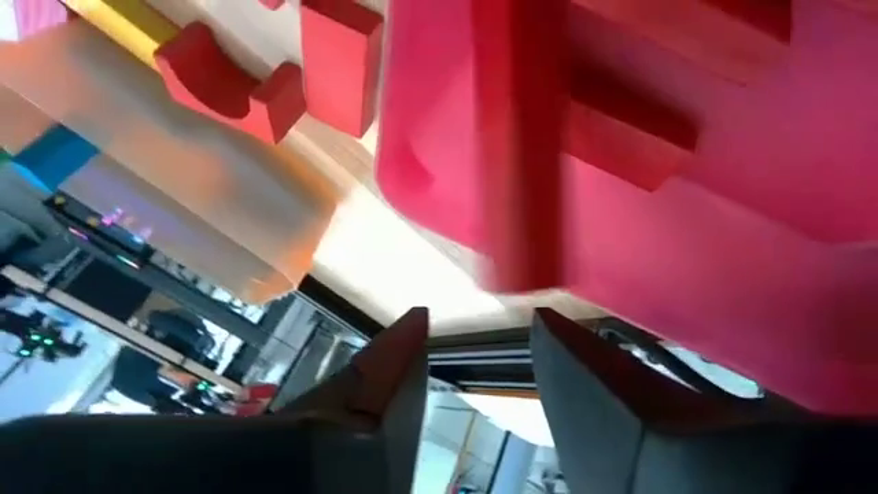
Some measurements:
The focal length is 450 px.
How far do I need to slide sideways to line up with the yellow block seen at (139, 28)?
a. left 6.3 in
b. right 6.3 in
-> a
Along the gripper's own up/down axis, how far is the red block seen at (261, 107) from the gripper's pointing line?
a. down 1.9 in
b. up 1.9 in
-> b
How far should I advance the hand so its fingertips are level with the yellow block seen at (139, 28)?
a. 2.8 in
b. 5.6 in
c. 1.4 in
d. 0.7 in
-> b
How far is it, along the gripper's heading, from the fingertips to the red block seen at (261, 107)?
a. 2.7 in
b. 4.8 in
-> b
L/R offset to the red block seen at (261, 107) from the tips?
a. right 3.8 in
b. left 3.8 in
-> b
